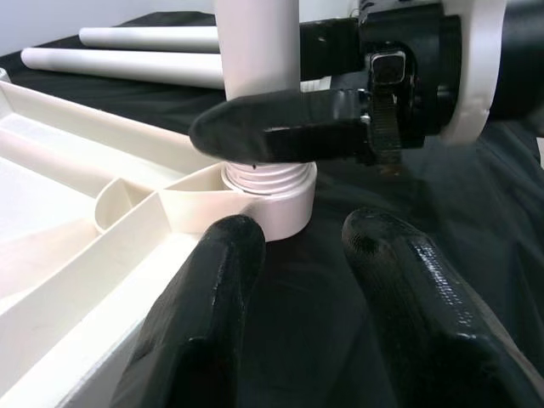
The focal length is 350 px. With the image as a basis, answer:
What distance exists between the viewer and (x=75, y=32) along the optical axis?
1.721 ft

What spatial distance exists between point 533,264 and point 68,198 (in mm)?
281

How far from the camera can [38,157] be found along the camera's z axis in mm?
240

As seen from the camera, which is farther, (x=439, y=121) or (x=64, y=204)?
(x=64, y=204)

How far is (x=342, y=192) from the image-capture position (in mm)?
238

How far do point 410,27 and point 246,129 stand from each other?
63 millimetres

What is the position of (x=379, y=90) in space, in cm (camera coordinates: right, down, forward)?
(3.5, -3.7, 11.2)

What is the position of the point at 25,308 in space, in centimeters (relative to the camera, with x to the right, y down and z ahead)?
(-8.7, 3.7, 12.1)

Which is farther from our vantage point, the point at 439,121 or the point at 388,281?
the point at 439,121

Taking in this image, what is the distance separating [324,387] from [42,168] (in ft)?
0.761

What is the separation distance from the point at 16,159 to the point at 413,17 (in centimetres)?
27.8

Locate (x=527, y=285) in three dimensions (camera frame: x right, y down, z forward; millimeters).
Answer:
(136, 43, 181)

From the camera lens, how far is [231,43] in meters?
0.132

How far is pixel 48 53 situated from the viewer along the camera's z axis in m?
0.426

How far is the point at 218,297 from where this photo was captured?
63 mm

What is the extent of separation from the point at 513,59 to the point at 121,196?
18.2 cm

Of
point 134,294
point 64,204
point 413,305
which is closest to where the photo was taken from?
point 413,305

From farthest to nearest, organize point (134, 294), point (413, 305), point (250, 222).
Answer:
point (134, 294), point (250, 222), point (413, 305)

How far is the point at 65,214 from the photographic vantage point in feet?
0.678

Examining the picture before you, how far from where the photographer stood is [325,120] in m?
0.110

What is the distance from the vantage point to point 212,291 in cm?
6.3

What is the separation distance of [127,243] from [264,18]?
0.360ft
